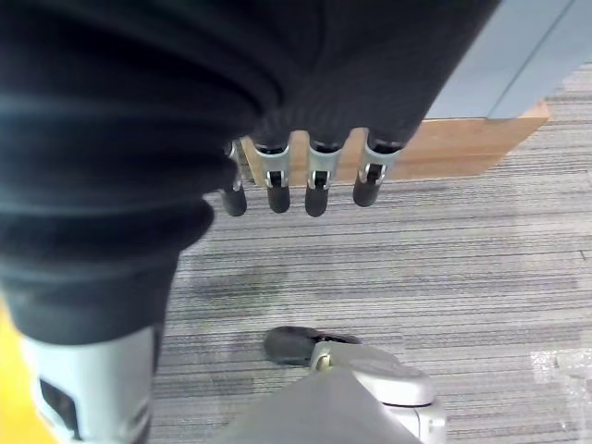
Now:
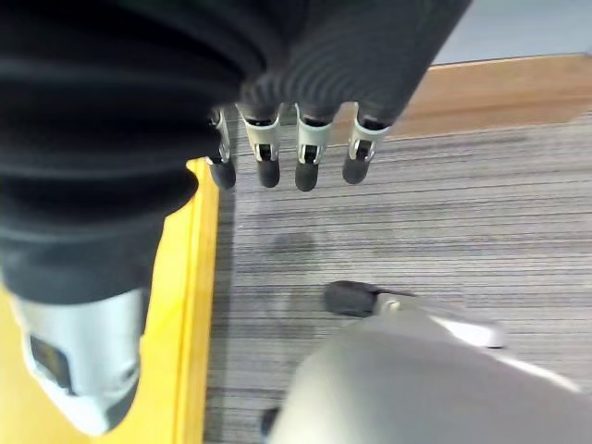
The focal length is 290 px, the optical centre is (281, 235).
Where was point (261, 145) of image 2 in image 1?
moved
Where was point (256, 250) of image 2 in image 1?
[191, 294]
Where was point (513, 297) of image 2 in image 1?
[447, 337]
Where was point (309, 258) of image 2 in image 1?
[249, 302]
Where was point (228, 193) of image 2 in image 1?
hidden
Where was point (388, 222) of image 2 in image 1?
[328, 263]
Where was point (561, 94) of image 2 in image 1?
[471, 150]
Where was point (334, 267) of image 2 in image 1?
[276, 311]
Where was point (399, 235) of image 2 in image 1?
[339, 276]
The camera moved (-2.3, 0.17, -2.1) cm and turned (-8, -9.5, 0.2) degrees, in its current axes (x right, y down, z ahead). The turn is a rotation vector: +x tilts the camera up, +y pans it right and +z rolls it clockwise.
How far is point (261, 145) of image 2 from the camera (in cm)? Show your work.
In image 1: it moved, so can't triangulate
Estimated depth ≈ 19.4 cm
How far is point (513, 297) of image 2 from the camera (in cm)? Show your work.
In image 1: (447, 337)
Lens distortion: small
With the camera's turn undone = (447, 337) rotated by (8, 9.5, -0.2) degrees = (510, 302)
Parallax in y = 302 − 297 = 5 px, too small to triangulate
Estimated depth ≈ 49.9 cm
